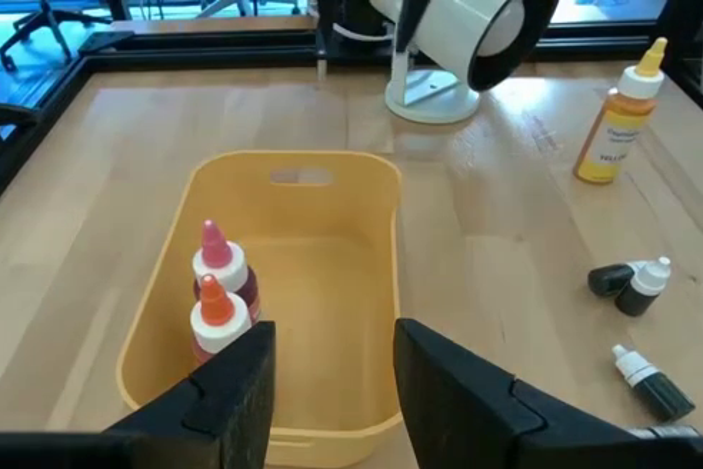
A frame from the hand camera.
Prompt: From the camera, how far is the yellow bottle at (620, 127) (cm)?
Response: 37.9 centimetres

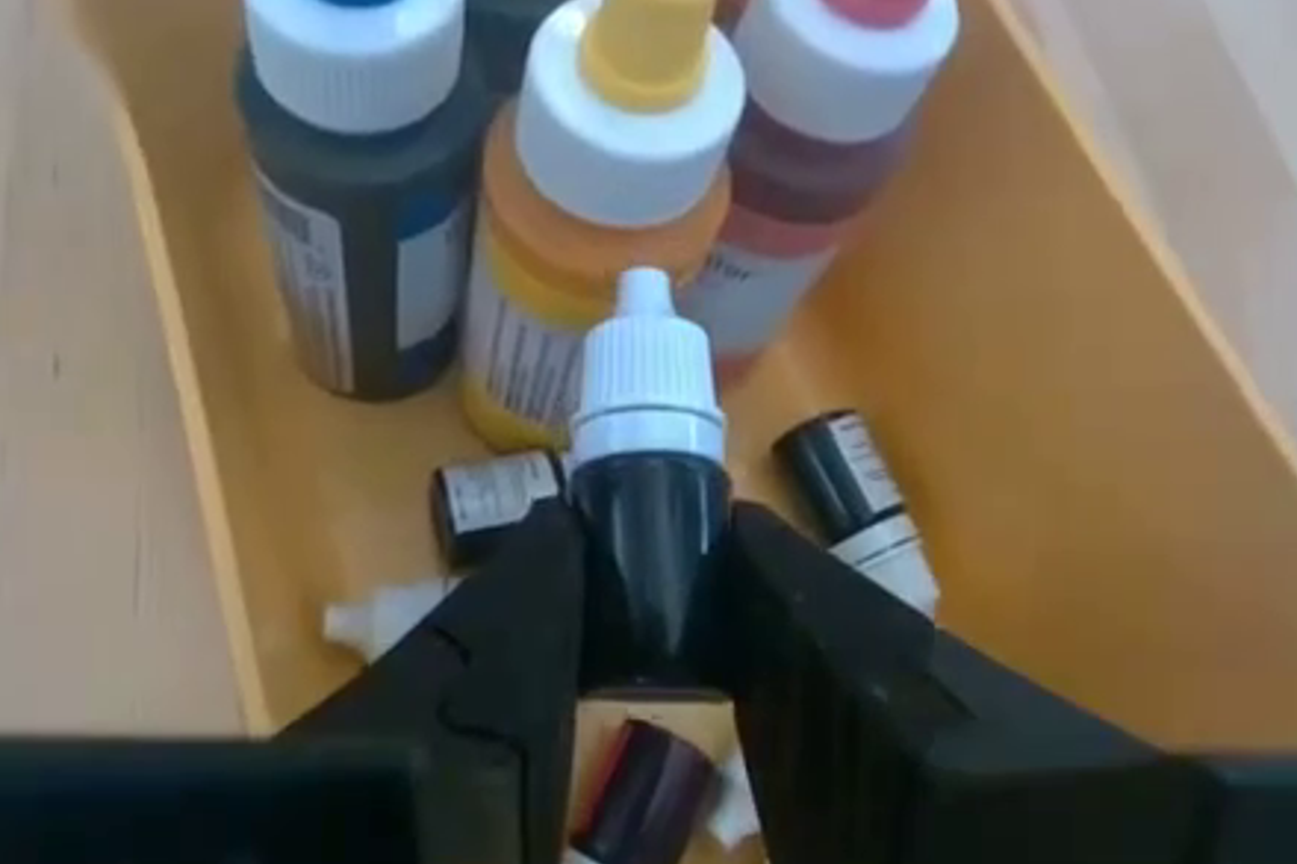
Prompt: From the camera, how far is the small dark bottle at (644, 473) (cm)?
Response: 9.5 centimetres

